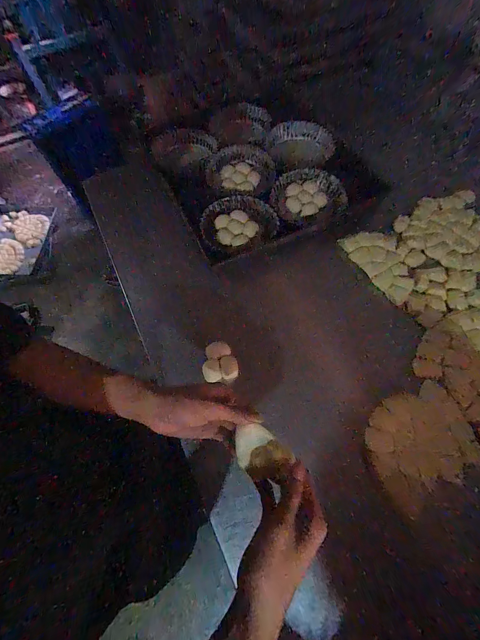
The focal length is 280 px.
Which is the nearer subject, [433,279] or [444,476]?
[444,476]

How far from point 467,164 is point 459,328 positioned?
375 mm

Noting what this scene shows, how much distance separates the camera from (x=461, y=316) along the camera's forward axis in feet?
1.791

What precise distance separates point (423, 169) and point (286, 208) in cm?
30.8

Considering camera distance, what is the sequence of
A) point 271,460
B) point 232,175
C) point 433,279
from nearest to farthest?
point 271,460 < point 433,279 < point 232,175

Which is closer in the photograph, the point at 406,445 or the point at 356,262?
the point at 406,445

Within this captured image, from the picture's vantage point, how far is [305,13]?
385 millimetres

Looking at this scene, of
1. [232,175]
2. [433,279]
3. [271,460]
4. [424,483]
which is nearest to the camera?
[271,460]

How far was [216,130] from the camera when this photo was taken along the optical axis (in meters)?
0.613

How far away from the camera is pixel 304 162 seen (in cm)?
65.9

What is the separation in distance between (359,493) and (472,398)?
25.0 cm

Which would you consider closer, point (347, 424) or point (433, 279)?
point (347, 424)

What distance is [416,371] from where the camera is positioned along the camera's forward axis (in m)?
0.526

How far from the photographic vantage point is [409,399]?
20.16 inches

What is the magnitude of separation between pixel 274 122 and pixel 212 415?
2.112ft

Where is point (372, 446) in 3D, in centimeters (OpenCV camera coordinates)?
(22.3, 21.3, 49.0)

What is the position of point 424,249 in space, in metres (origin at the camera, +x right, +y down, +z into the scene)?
(0.388, -0.150, 0.601)

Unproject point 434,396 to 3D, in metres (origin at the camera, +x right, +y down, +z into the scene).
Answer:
(0.337, 0.131, 0.506)

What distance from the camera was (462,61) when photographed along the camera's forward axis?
49.2 cm

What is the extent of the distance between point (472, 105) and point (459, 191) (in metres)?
0.160

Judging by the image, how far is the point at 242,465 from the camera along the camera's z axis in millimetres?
342

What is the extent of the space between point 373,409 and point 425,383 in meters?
0.103

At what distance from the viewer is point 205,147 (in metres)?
0.652
